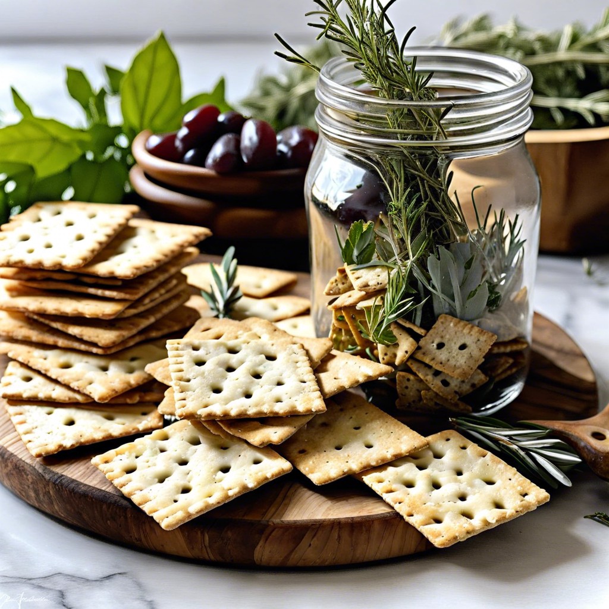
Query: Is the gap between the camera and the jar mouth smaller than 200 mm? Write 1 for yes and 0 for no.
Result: 0
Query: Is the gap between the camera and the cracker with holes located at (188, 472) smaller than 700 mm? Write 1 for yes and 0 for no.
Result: 1
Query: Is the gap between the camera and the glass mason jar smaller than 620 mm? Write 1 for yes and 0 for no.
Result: 1
